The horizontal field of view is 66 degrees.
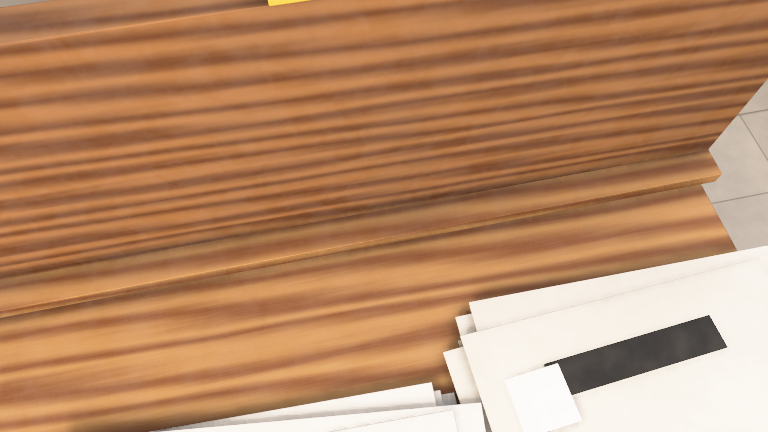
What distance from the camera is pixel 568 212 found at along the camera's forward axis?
0.977m

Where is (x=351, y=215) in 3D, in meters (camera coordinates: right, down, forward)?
(-0.052, -0.001, 0.945)

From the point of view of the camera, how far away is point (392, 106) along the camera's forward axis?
0.726 metres

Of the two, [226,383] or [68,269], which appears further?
[68,269]

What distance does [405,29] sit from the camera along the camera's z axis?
0.619 m

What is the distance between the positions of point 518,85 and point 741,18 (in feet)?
0.909

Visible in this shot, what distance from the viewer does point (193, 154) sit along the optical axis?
72.6 centimetres

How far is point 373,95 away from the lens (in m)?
0.701

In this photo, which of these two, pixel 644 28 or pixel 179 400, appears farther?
pixel 179 400

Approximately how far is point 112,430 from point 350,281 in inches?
15.25

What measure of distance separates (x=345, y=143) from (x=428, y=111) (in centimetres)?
11.5

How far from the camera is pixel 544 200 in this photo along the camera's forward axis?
0.959m

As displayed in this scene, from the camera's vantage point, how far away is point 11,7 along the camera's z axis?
55.4 cm

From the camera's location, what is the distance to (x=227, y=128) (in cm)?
69.7

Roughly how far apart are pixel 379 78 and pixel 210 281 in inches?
17.30

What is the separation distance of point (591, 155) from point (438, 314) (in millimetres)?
349

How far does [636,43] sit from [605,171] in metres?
0.305

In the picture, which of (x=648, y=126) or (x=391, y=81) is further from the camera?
(x=648, y=126)

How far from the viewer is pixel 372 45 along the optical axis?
24.78 inches

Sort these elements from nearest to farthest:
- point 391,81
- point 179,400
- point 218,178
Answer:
point 391,81 < point 218,178 < point 179,400

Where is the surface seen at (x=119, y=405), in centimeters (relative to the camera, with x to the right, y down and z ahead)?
(-36.9, 26.4, 82.9)

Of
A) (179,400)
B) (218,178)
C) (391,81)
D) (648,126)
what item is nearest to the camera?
(391,81)

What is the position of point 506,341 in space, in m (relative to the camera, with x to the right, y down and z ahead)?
(0.175, 0.179, 0.847)
